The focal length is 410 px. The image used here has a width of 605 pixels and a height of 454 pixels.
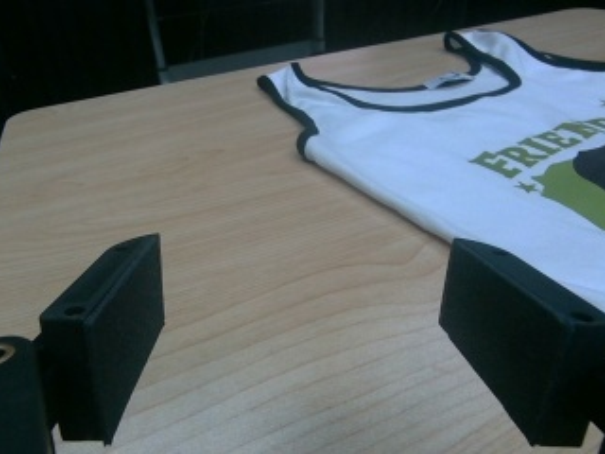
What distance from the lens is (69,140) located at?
324mm

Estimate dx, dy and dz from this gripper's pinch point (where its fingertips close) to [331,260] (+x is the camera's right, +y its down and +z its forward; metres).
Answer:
(0.015, 0.008, 0.084)

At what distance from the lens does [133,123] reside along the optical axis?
13.77 inches

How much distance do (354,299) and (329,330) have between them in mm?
20

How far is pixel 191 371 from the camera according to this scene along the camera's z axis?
0.486ft

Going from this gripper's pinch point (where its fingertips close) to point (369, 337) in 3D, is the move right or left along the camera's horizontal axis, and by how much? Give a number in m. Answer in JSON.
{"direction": "right", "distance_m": 0.027}

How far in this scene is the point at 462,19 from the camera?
149.7 centimetres

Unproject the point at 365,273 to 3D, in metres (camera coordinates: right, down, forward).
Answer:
(0.028, 0.021, 0.190)

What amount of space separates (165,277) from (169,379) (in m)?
0.057

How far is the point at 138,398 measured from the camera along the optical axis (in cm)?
13.9

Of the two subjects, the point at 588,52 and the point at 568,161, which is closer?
the point at 568,161

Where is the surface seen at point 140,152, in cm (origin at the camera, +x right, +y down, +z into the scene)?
(-12.3, -5.7, 30.2)

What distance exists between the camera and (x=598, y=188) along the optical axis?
23.9 cm

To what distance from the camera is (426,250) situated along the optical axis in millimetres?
203

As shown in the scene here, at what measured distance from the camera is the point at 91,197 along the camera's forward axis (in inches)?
9.87

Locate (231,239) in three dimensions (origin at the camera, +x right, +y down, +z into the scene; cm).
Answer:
(-3.8, 0.6, 21.3)

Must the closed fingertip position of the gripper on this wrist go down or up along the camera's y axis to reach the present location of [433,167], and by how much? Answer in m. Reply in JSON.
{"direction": "up", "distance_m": 0.044}

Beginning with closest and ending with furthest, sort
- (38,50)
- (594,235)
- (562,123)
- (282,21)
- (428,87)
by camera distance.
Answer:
(594,235) < (562,123) < (428,87) < (38,50) < (282,21)

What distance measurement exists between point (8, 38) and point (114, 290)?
6.548 ft

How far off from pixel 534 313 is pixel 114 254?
0.081 meters

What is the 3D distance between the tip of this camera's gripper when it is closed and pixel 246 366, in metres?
0.060

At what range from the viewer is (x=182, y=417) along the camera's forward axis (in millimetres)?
134

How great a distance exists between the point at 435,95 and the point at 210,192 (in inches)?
8.97

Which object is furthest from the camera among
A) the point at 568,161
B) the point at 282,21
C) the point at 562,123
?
the point at 282,21

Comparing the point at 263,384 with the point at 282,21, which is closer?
the point at 263,384

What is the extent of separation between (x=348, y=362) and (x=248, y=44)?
1986 millimetres

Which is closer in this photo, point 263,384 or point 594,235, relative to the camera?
point 263,384
